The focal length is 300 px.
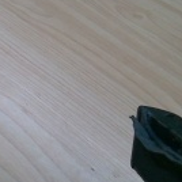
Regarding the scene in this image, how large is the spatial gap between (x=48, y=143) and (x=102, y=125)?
4.4cm

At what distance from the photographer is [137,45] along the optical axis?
28.5 cm

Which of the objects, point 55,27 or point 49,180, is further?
point 55,27

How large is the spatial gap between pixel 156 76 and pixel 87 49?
0.061 metres

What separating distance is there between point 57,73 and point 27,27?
0.058 meters

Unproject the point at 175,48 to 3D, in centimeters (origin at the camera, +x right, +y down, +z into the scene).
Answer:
(7.3, -3.8, 29.3)

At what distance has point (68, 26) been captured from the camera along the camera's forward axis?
28.0cm

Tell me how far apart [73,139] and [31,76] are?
0.062m

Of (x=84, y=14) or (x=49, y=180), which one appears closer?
(x=49, y=180)

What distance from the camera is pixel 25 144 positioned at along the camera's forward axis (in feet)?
0.657

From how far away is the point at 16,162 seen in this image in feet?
0.626

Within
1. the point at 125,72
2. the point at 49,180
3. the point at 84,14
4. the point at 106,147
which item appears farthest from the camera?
the point at 84,14

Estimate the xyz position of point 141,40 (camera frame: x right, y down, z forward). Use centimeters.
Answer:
(4.4, -4.6, 29.0)

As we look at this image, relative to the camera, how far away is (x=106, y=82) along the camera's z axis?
9.89 inches

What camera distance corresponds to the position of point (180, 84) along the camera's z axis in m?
0.267

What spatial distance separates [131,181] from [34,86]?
98mm

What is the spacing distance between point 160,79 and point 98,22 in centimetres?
7.9

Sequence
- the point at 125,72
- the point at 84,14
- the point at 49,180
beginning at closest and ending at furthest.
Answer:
the point at 49,180
the point at 125,72
the point at 84,14

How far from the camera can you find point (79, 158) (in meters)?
0.205

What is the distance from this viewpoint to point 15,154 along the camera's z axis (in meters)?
0.194

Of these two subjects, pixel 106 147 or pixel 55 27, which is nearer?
pixel 106 147

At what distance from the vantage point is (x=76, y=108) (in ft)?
0.752

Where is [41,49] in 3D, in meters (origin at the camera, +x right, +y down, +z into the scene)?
(-0.043, -0.036, 0.255)
